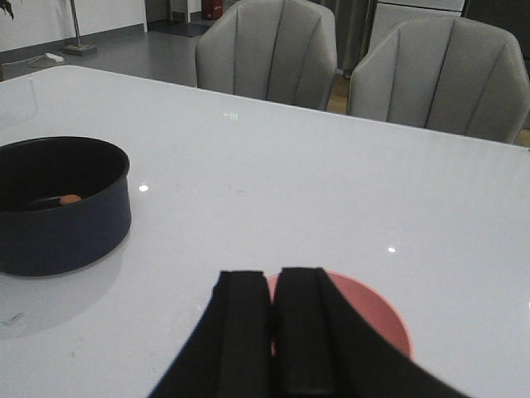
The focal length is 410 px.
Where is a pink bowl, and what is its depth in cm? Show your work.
Location: (368, 303)
Edges: (338, 272), (411, 345)
Apparent size = sqrt((411 - 338)^2 + (345 - 272)^2) = 103 px
True size: about 8.2 cm
Depth = focal length * true size / apparent size = 410 * 8.2 / 103 = 32.6 cm
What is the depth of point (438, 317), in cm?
41.0
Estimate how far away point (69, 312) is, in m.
0.387
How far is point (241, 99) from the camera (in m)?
0.944
